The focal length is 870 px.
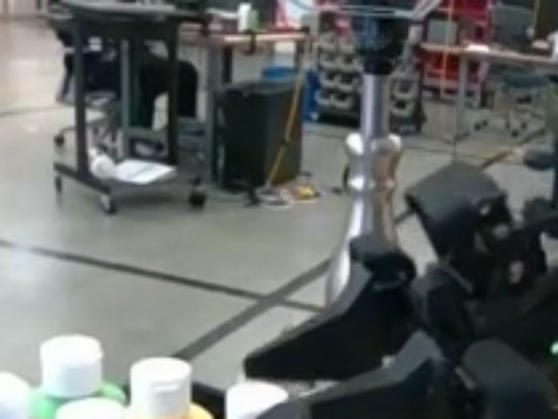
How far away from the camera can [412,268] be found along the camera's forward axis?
43.6 centimetres

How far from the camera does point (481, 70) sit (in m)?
6.15

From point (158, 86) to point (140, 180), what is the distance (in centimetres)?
58.6

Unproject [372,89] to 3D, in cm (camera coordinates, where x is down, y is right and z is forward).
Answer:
(-7.7, 6.2, 56.7)

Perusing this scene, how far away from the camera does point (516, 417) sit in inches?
12.25

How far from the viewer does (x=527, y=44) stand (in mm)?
5763

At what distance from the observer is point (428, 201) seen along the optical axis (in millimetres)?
370

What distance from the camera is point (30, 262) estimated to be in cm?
363.8

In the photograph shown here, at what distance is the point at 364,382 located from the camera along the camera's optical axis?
13.87 inches

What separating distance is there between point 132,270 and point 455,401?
329.0 centimetres

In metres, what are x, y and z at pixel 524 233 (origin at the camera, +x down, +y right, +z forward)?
(0.010, 0.106, 0.361)

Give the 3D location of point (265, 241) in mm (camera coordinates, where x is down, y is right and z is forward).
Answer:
(152, -45, 4028)

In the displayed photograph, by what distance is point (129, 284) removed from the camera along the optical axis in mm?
3444

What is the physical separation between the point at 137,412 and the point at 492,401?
0.17m

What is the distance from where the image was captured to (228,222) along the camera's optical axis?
4.28 metres
